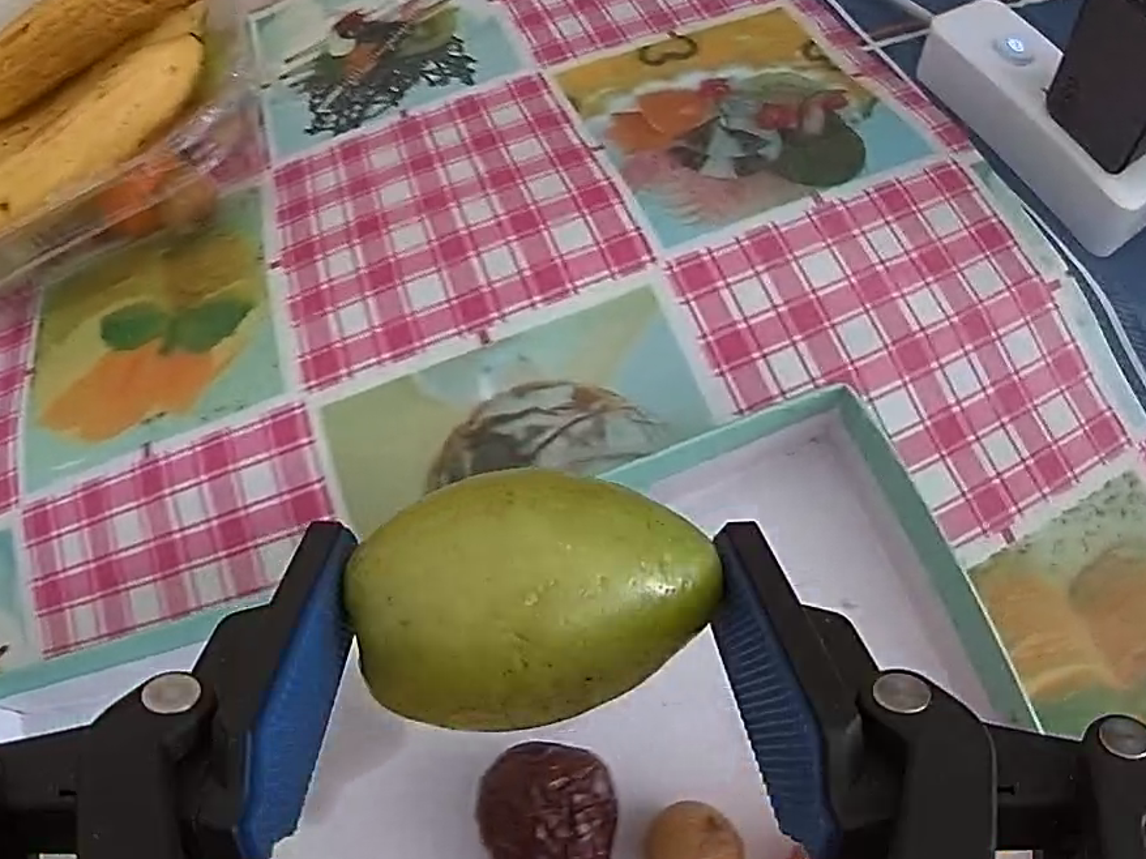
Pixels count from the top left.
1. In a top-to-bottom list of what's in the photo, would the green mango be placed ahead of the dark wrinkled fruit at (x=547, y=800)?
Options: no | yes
yes
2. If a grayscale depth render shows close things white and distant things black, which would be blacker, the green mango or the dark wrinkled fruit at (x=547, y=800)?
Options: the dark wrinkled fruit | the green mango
the dark wrinkled fruit
